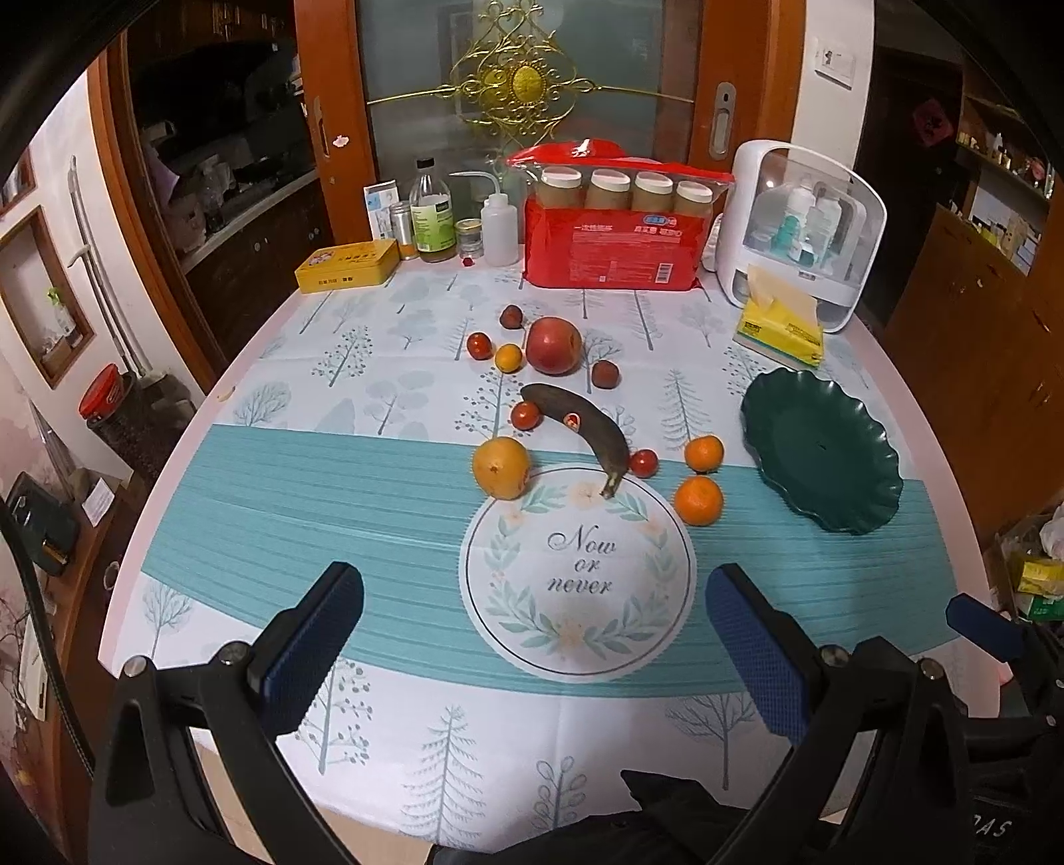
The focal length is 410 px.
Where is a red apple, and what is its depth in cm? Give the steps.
Position in the image: (552, 349)
Opposite edges: (553, 317), (553, 374)
Apparent size = 374 - 317 = 57 px
Actual size ≈ 6.7 cm
Depth = focal length · actual size / apparent size = 410 · 6.7 / 57 = 48.2 cm
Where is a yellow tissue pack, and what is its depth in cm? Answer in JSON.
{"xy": [777, 325], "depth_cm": 47.9}
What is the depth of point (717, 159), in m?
0.556
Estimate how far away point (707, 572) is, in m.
0.329
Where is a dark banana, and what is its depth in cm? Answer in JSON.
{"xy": [559, 404], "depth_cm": 41.8}
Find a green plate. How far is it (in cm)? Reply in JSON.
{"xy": [814, 440], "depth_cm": 41.1}
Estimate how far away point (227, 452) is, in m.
0.415
